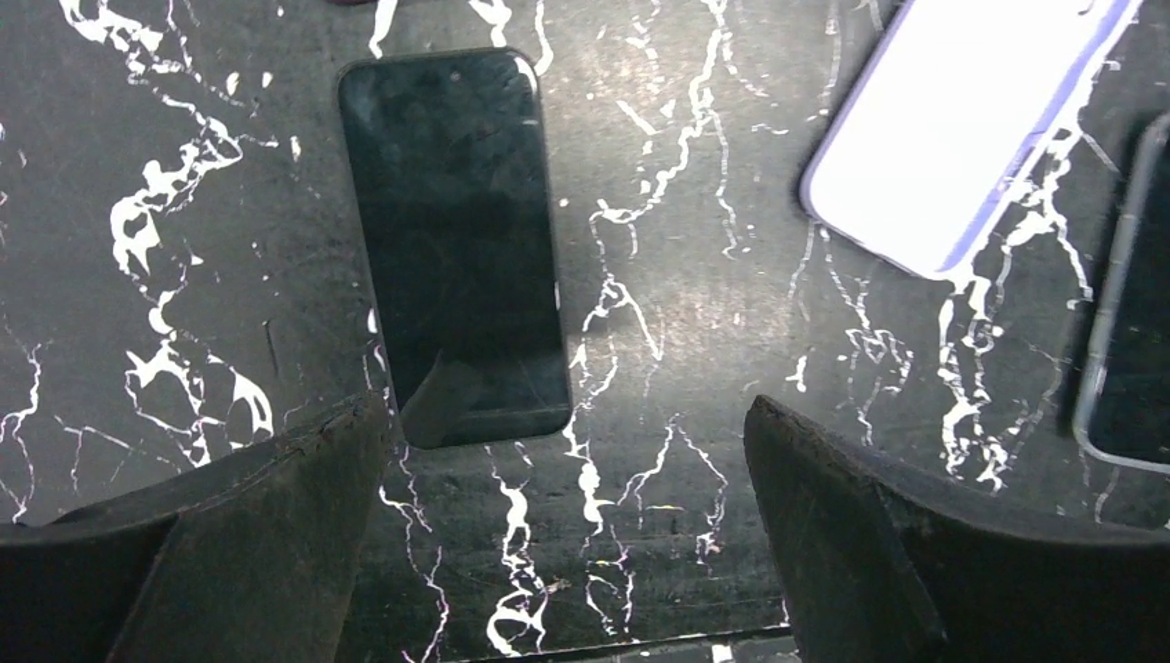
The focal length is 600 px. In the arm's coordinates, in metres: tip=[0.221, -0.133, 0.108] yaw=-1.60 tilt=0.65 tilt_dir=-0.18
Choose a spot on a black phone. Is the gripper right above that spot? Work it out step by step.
Black phone: at (1123, 399)
Going straight down, the gripper lands at: (543, 331)
Gap right in the picture ~ 0.260 m
Gap up in the picture ~ -0.037 m
Picture right, in the arm's axes = (cos(yaw), sin(yaw)) = (cos(-1.60), sin(-1.60)) = (-0.029, -1.000)
Picture up, in the arm's axes = (-sin(yaw), cos(yaw)) = (1.000, -0.029)
Move = gap right * picture right + gap up * picture up = 0.260 * (-0.029, -1.000) + (-0.037) * (1.000, -0.029) = (-0.045, -0.259) m
Target = tip + move = (0.221, -0.133) + (-0.045, -0.259) = (0.176, -0.392) m
Distance to move = sqrt((-0.045)**2 + (-0.259)**2) = 0.263 m
Lined up (within 0.02 m)? 0.263 >= 0.02, so no
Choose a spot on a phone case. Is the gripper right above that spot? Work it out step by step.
Phone case: at (1119, 268)
Going straight down, the gripper lands at: (543, 331)
Gap right in the picture ~ 0.252 m
Gap up in the picture ~ 0.020 m
Picture right, in the arm's axes = (cos(yaw), sin(yaw)) = (cos(-1.60), sin(-1.60)) = (-0.029, -1.000)
Picture up, in the arm's axes = (-sin(yaw), cos(yaw)) = (1.000, -0.029)
Move = gap right * picture right + gap up * picture up = 0.252 * (-0.029, -1.000) + 0.020 * (1.000, -0.029) = (0.013, -0.253) m
Target = tip + move = (0.221, -0.133) + (0.013, -0.253) = (0.234, -0.386) m
Distance to move = sqrt(0.013**2 + (-0.253)**2) = 0.253 m
Lined up (within 0.02 m)? 0.253 >= 0.02, so no
